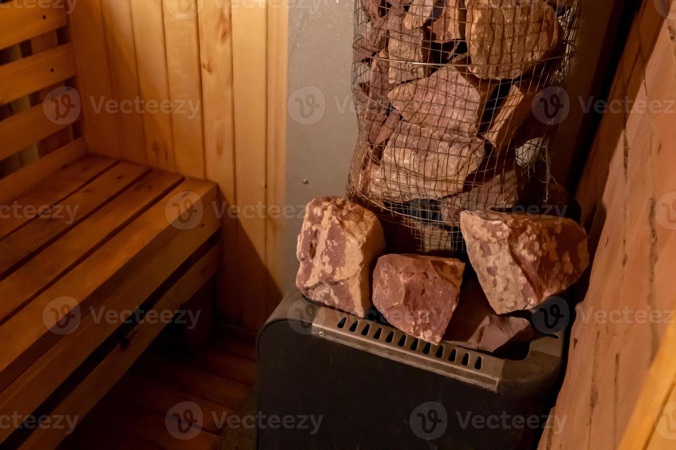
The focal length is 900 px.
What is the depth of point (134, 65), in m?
1.72
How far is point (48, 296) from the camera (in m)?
1.41
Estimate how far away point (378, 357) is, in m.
1.21
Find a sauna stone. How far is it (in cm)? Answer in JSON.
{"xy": [523, 256], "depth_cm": 117.6}
